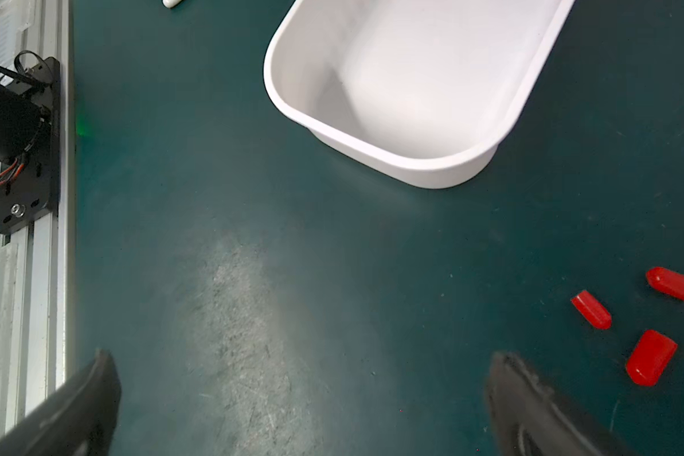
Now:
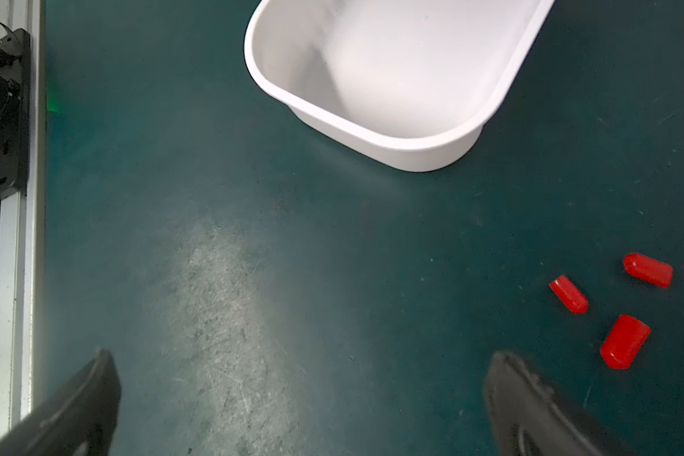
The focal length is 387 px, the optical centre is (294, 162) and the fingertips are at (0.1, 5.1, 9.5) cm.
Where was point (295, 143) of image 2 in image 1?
[315, 162]
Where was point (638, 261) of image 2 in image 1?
[662, 275]
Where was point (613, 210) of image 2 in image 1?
[634, 224]
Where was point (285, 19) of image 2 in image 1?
[302, 43]
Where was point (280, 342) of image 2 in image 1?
[303, 358]
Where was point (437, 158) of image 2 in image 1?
[454, 176]
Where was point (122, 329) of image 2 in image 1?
[149, 345]
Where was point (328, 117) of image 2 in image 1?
[346, 138]
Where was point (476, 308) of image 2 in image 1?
[497, 324]
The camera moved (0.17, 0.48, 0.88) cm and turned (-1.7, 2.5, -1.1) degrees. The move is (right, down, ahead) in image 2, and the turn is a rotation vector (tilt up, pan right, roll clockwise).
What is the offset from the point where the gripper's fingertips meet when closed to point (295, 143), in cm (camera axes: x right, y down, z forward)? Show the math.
Same point in image 1: (315, 162)
Lens distortion: small
Corrected for the turn = (315, 162) rotated by (1.7, -2.5, 1.1) degrees = (298, 151)
Disparity in y = 151 - 143 = 8 px, too small to triangulate
Depth ≈ 30.1 cm
Right of the camera = (x - centre x) × depth / focal length = (295 - 294) × 30.1 / 387 = 0.1 cm
Down from the camera = (y - centre y) × depth / focal length = (143 - 162) × 30.1 / 387 = -1.5 cm
Offset = (right, down, depth) - fingertips = (0.1, -1.5, 30.1) - (0.1, 5.1, 9.5) = (0.0, -6.6, 20.6) cm
If I closed now, would that point be between the fingertips? no
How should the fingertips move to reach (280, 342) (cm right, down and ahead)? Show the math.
Same point in image 1: (303, 358)
Lens distortion: small
Corrected for the turn = (303, 358) rotated by (1.7, -2.5, 1.1) degrees = (283, 344)
Disparity in x = 283 - 280 = 3 px, too small to triangulate
Depth ≈ 24.7 cm
Right of the camera ≈ -0.9 cm
Down from the camera ≈ 10.7 cm
Offset = (right, down, depth) - fingertips = (-0.9, 10.7, 24.7) - (0.1, 5.1, 9.5) = (-1.0, 5.6, 15.2) cm
If I closed now, would that point be between the fingertips? no
